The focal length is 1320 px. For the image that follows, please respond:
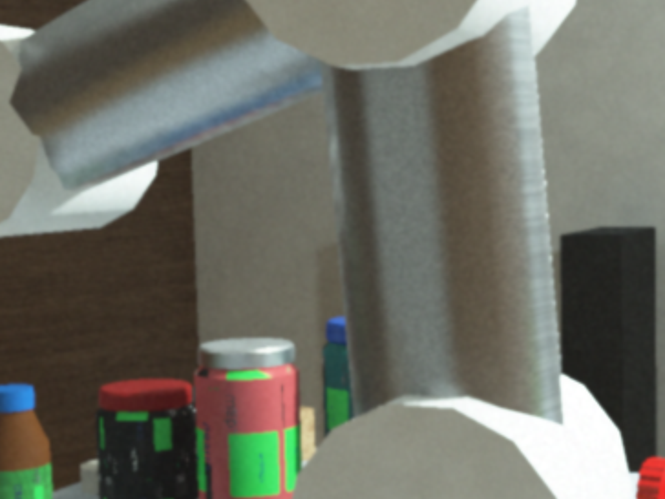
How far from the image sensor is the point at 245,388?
3.049ft

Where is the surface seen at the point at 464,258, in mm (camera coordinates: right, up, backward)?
(45, -3, -451)

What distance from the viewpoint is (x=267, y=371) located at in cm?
93.7

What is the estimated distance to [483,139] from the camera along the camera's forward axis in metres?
0.451

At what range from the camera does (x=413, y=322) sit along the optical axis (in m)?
0.454

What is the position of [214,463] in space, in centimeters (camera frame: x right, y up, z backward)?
(-8.4, -15.3, -94.1)

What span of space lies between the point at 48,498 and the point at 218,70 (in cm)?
43.8

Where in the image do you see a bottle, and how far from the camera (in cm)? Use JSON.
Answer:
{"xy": [15, 490], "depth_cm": 84.3}

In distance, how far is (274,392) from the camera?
936mm

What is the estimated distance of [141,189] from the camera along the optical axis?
696 millimetres

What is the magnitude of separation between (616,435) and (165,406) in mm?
546

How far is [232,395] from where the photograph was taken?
0.931m

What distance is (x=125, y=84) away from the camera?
1.797ft

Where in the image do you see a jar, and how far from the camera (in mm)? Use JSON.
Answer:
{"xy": [147, 446], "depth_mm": 1001}
